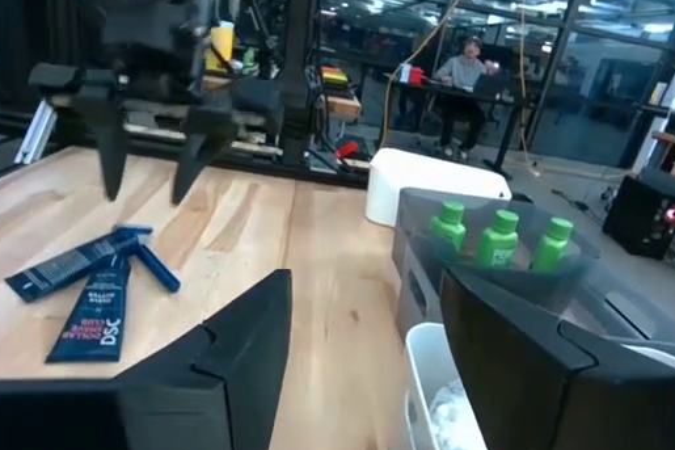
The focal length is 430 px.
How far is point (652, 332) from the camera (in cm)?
34.2
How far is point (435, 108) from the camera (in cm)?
410.2
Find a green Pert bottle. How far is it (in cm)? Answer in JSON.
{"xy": [551, 249], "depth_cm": 43.4}
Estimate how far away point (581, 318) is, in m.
0.438
